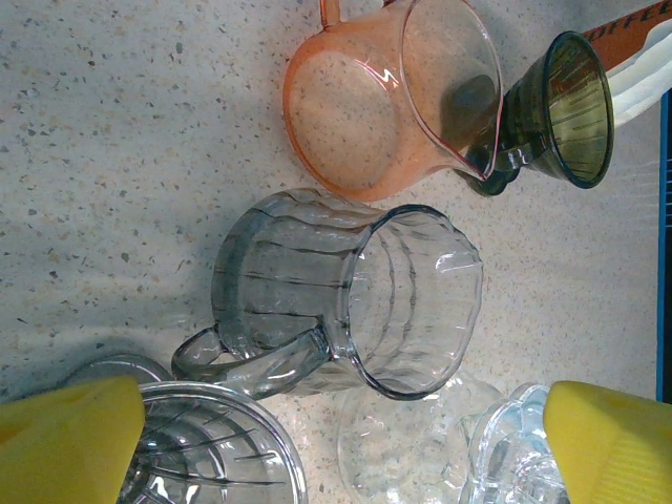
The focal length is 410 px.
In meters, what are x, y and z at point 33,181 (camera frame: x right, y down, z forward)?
(-0.123, -0.029, 0.164)

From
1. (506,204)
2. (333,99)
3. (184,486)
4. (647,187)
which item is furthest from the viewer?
(647,187)

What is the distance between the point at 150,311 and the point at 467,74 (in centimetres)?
20.2

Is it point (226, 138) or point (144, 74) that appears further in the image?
point (226, 138)

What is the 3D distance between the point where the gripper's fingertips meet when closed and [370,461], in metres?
0.204

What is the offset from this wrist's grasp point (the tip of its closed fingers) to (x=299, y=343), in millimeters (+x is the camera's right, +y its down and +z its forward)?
(-14, -2, 48)

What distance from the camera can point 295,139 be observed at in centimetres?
23.2

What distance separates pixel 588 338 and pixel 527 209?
0.633 feet

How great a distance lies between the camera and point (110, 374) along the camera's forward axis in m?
0.175

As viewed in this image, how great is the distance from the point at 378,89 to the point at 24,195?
211mm

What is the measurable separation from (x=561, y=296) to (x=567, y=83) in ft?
0.733

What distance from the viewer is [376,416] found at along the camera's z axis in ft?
0.890

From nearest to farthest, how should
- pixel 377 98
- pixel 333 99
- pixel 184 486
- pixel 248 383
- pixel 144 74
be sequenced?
pixel 248 383
pixel 184 486
pixel 144 74
pixel 333 99
pixel 377 98

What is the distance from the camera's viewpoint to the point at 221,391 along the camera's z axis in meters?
0.127

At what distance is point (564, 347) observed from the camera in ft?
1.417

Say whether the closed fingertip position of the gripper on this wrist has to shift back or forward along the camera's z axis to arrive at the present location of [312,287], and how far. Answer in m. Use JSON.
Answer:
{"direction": "forward", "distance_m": 0.063}

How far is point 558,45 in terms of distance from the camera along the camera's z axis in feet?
0.859

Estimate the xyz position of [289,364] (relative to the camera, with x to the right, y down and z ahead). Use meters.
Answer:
(-0.016, 0.038, 0.138)

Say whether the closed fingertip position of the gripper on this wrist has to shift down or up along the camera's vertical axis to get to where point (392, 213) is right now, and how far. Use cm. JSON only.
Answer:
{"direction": "up", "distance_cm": 4.8}

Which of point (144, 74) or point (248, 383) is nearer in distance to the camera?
point (248, 383)

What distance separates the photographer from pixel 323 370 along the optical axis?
15.8cm

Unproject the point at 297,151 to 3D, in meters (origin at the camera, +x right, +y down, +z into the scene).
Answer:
(-0.022, -0.057, 0.233)

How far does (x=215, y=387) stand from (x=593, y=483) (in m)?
0.099

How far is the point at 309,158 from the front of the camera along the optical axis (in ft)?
0.793

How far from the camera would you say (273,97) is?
230 millimetres

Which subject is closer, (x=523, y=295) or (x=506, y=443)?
(x=506, y=443)

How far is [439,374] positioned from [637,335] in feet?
1.780
